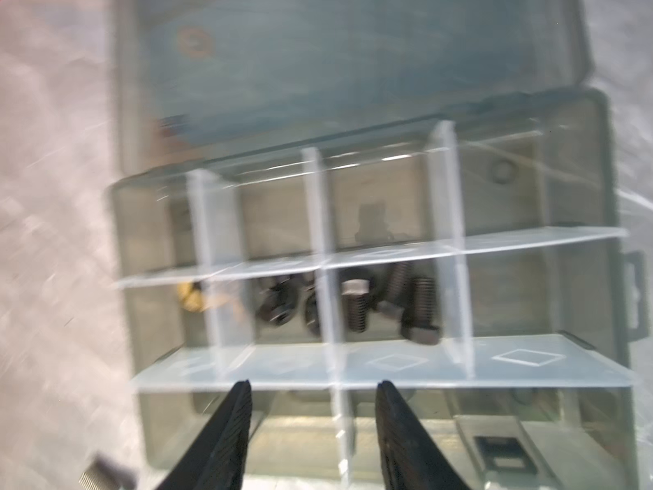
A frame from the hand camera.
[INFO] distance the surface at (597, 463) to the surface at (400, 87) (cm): 24.4
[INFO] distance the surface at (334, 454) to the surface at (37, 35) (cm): 42.5
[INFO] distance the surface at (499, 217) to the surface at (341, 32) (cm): 16.5
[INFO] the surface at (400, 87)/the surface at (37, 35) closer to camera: surface at (400, 87)
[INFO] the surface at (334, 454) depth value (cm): 19.4
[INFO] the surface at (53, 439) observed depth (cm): 27.5
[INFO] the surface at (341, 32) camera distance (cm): 19.9
